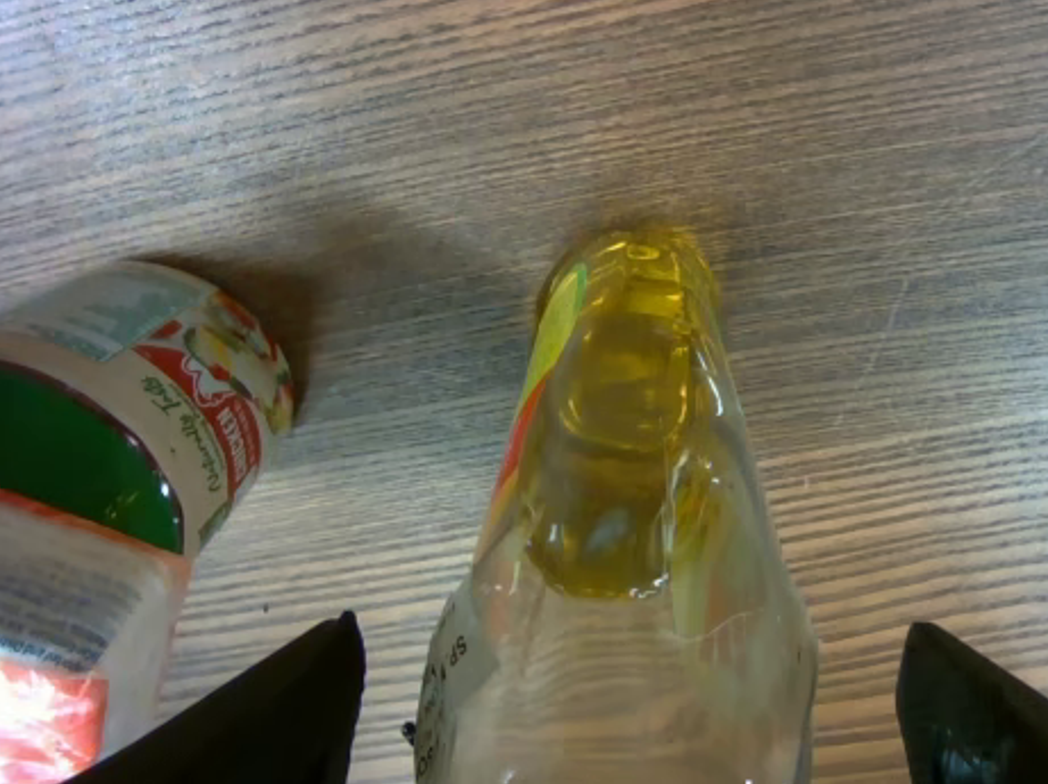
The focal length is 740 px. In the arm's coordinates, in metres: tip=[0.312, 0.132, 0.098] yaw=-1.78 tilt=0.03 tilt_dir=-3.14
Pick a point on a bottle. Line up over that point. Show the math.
Bottle: at (624, 664)
Going straight down, the gripper lands at: (628, 332)
Gap right in the picture: about 0.000 m
Gap up in the picture: about 0.015 m (measured in the arm's xy plane; from this camera angle, the point appears below the landing spot)
Picture right, in the arm's axes = (cos(yaw), sin(yaw)) = (cos(-1.78), sin(-1.78)) = (-0.208, -0.978)
Picture up, in the arm's axes = (-sin(yaw), cos(yaw)) = (0.978, -0.208)
Move = gap right * picture right + gap up * picture up = 0.000 * (-0.208, -0.978) + 0.015 * (0.978, -0.208) = (0.015, -0.003) m
Target = tip + move = (0.312, 0.132) + (0.015, -0.003) = (0.327, 0.129) m
Length of the move = sqrt(0.015^2 + (-0.003)^2) = 0.015 m
Already lined up (within 0.02 m)? 0.015 < 0.02, so yes
